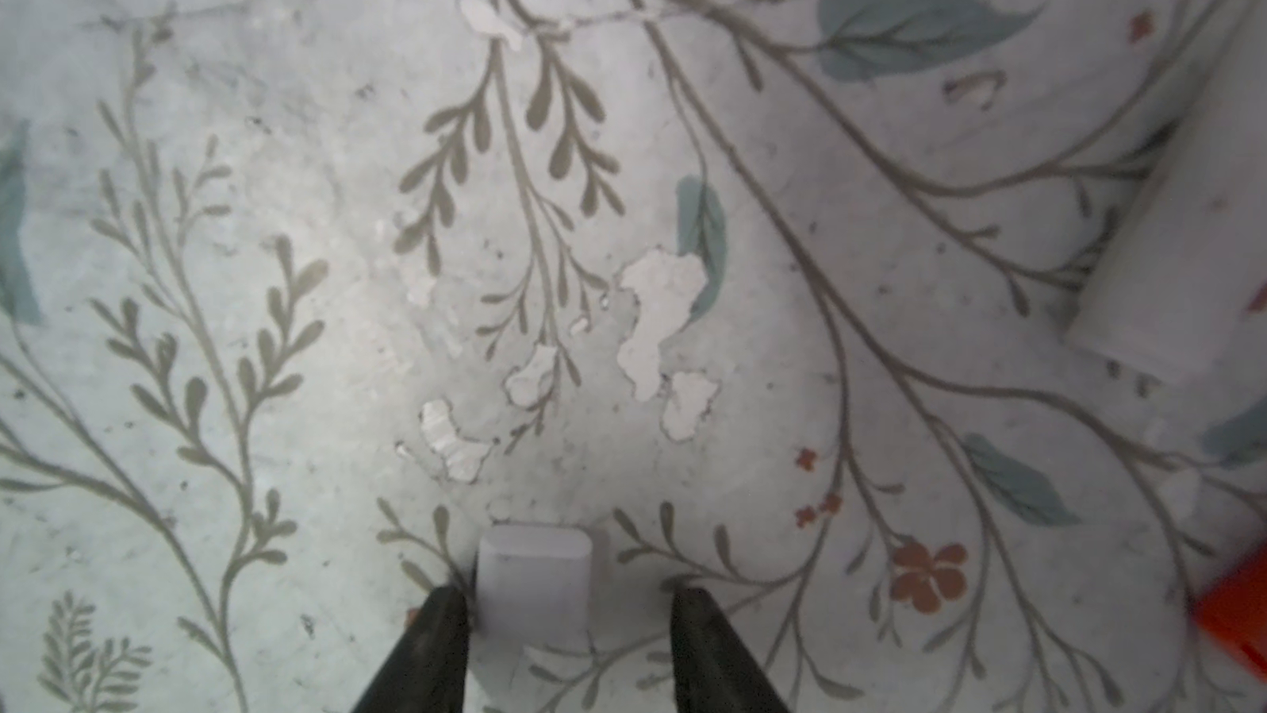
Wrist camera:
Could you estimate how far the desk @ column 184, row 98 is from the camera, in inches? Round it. Approximately 3 in.
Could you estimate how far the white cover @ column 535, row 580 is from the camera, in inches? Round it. Approximately 4 in.
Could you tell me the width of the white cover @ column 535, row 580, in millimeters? Just about 21 mm.
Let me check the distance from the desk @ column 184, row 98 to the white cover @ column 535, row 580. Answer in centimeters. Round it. Close to 9 cm.
